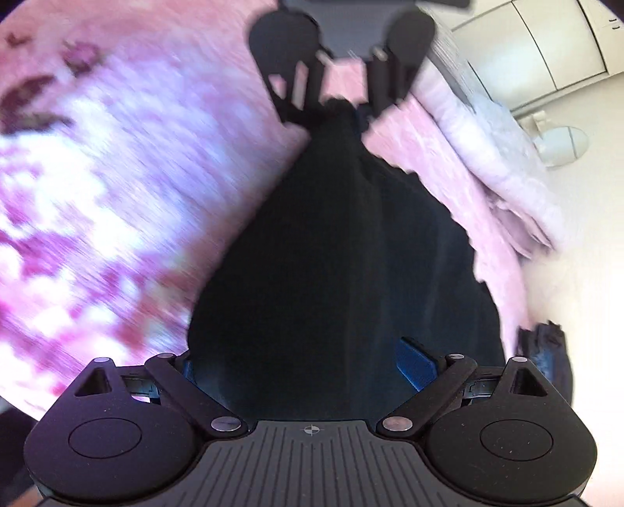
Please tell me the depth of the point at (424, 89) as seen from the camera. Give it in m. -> 0.578 m
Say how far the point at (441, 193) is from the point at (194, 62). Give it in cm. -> 47.8 cm
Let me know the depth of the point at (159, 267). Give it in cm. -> 15.1 cm
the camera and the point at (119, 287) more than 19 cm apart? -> no
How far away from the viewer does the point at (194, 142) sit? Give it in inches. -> 7.2 in
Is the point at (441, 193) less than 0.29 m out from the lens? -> no
